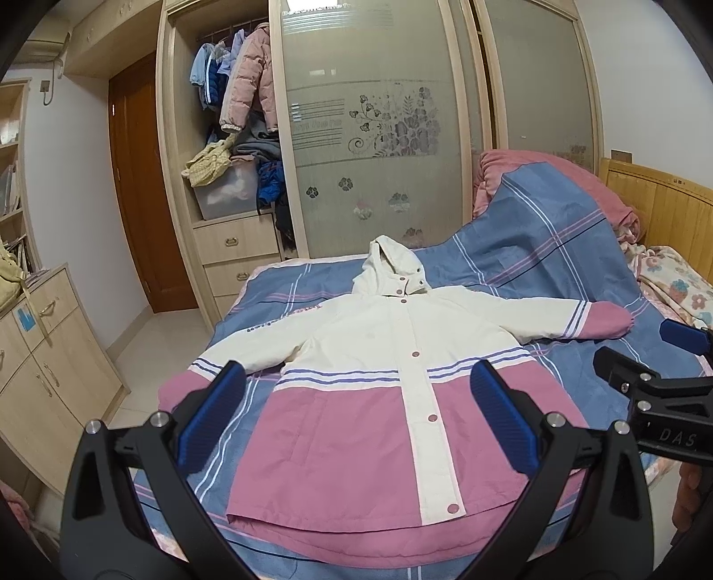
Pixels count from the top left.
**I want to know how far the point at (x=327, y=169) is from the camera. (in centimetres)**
104.8 cm

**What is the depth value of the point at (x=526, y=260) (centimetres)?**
71.2 cm

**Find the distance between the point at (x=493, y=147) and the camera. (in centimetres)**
105.2 cm

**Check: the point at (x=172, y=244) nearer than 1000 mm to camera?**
no

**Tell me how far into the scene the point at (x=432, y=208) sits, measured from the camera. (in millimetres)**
1149 mm

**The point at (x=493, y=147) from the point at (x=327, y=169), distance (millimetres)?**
778 mm

